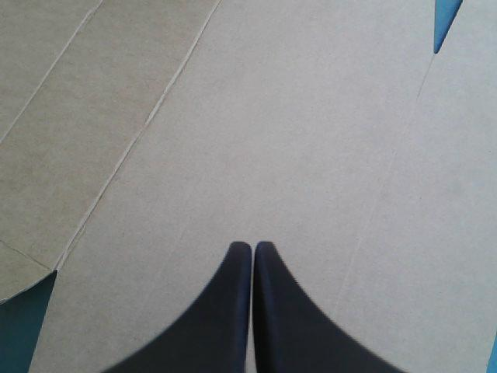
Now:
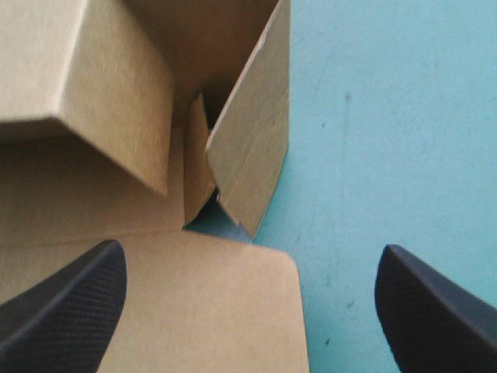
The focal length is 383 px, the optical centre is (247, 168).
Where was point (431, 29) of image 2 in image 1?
out of view
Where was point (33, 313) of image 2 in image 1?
on the gripper
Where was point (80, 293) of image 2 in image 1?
on the gripper
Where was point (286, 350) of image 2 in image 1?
hidden
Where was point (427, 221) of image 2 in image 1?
out of view
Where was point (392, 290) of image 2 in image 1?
on the gripper
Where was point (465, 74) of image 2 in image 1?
out of view
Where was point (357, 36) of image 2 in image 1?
out of view
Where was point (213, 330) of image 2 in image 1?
hidden
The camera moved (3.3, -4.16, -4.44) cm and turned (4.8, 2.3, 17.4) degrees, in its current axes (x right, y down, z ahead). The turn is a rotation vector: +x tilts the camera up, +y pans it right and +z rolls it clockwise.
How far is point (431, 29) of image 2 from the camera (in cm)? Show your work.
Match in image 1: out of view, so can't triangulate
Depth ≈ 39.0 cm
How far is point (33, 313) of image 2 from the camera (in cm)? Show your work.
Match in image 1: it moves with the camera, so can't triangulate
Depth ≈ 7.7 cm
